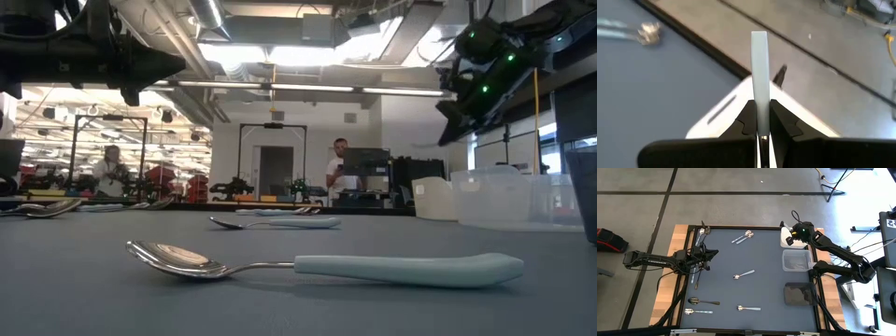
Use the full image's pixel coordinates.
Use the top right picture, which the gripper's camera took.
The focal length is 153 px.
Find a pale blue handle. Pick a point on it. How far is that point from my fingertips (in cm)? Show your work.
Where the fingertips would meet: at (760, 109), depth ≈ 10.9 cm
Pale blue handle: at (760, 70), depth ≈ 11.5 cm
Forward = object depth - fingertip depth = 11.5 - 10.9 = 0.6 cm
Right of the fingertips ≈ 0.0 cm
Down from the fingertips ≈ -2.9 cm
Straight-line distance = √(forward² + right² + down²) = √(0.6² + 0.0² + (-2.9)²) = 3.0 cm
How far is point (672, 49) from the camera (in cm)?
31.7
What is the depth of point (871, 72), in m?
1.679
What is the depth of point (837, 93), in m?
1.441
